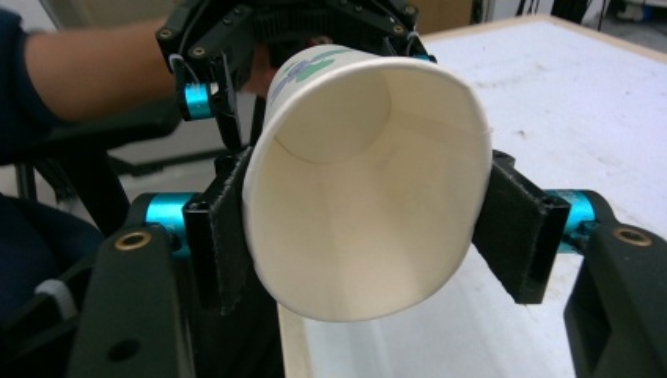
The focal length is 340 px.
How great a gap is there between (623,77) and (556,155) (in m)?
0.202

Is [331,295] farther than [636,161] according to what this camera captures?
No

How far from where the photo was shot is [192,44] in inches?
6.16

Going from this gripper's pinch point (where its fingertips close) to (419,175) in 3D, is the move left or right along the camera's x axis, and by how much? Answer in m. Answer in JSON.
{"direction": "right", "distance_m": 0.022}

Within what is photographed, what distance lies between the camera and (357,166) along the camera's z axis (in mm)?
156

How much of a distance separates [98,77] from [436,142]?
334mm

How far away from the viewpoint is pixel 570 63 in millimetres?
466

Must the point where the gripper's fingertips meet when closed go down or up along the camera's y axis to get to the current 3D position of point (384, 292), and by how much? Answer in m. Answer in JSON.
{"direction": "down", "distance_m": 0.025}

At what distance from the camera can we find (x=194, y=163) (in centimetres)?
155.5

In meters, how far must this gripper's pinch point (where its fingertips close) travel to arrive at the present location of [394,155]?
0.038

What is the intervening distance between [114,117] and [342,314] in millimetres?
432

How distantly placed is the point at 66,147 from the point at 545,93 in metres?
0.571

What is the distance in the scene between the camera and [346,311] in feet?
0.325

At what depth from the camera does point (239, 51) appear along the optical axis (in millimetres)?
169

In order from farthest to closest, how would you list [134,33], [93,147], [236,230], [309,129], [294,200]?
[93,147] > [134,33] > [309,129] > [294,200] > [236,230]

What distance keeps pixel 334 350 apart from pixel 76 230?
288mm

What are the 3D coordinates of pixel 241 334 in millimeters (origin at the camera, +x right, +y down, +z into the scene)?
(-96, 153, 357)

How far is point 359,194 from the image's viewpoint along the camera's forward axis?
141 millimetres

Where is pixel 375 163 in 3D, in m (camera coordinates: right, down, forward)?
(0.018, -0.011, 0.151)

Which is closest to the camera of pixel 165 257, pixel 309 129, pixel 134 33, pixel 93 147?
pixel 165 257

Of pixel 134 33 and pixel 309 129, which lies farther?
pixel 134 33

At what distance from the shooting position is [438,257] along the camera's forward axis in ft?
0.340

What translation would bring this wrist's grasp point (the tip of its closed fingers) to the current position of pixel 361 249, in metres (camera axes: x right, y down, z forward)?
(0.001, 0.014, 0.004)

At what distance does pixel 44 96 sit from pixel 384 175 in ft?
1.131

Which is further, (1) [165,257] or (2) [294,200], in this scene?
(2) [294,200]

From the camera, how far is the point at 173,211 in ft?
0.258

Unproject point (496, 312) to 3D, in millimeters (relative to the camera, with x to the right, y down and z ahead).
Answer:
(105, 80, 218)
